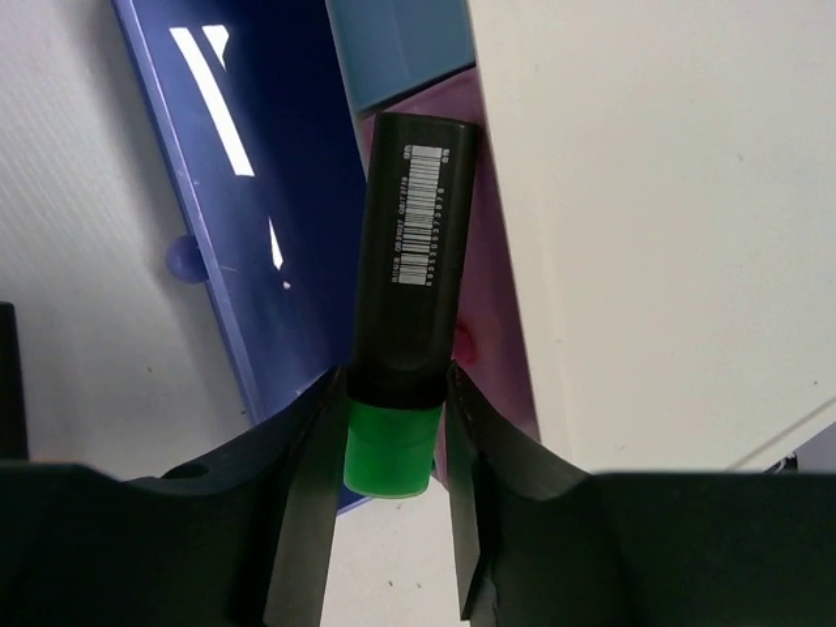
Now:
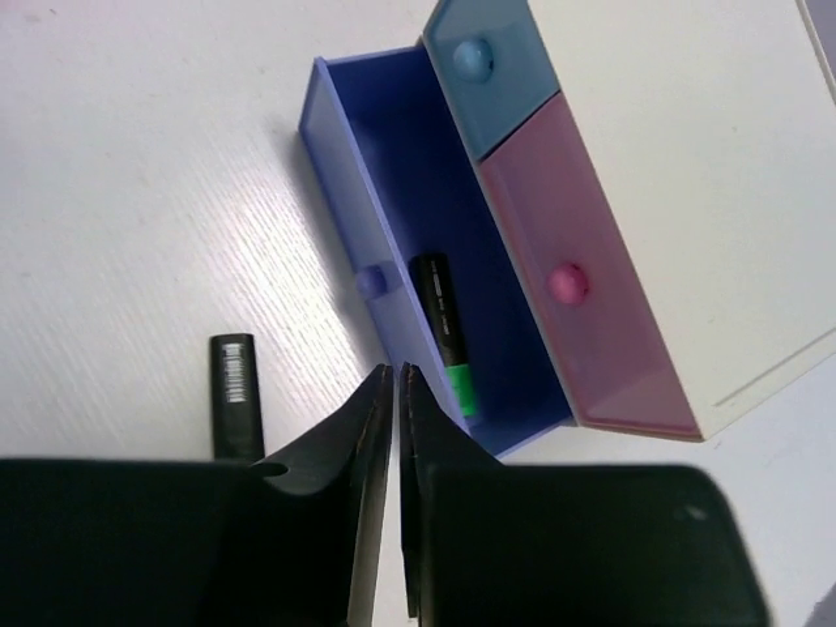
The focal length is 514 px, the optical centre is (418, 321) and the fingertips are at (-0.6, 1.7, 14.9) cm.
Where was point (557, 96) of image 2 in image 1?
[469, 70]
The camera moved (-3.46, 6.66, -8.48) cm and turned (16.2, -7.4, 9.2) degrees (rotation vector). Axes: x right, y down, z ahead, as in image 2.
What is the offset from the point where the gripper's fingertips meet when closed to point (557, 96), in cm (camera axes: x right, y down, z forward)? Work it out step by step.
In image 1: (469, 70)
Lens distortion: small
With the camera's turn undone = (469, 70) rotated by (-16.2, 7.4, -9.2) degrees = (503, 220)
Parallax in y = 220 - 96 = 124 px
Pixels from centre = 220 - 321 = -101 px
Depth = (focal length * move down - pixels from centre * move ahead) / parallax = (514 * 6.66 - (-101) * (-8.48)) / 124 = (3423.24 - 856.48) / 124 = 2566.76 / 124 = 20.7 cm
Right of the camera = (x - centre x) * depth / focal length = (557 - 418) * 20.7 / 514 = 5.6 cm
Down from the camera = (y - centre y) * depth / focal length = (96 - 321) * 20.7 / 514 = -9.1 cm
From the fingertips = (right, down, depth) - fingertips = (5.6, -9.1, 20.7) - (-0.6, 1.7, 14.9) = (6.2, -10.8, 5.8) cm
Between the fingers? no
